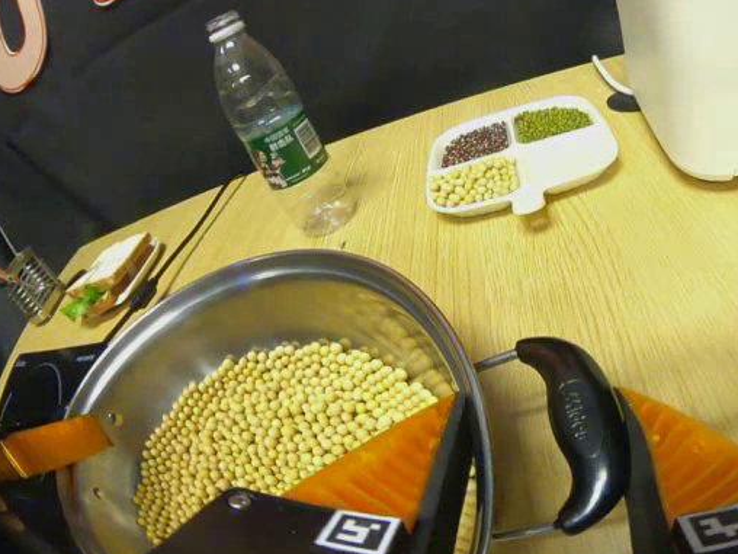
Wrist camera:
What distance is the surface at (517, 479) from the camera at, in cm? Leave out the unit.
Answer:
17.4
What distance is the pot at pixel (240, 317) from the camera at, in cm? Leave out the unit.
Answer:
27.2
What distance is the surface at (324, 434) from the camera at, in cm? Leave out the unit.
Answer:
22.0
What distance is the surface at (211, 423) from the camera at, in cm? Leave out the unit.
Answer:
25.6
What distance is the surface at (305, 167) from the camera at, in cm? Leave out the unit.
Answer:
37.5
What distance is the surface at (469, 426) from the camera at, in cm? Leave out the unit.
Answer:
13.1
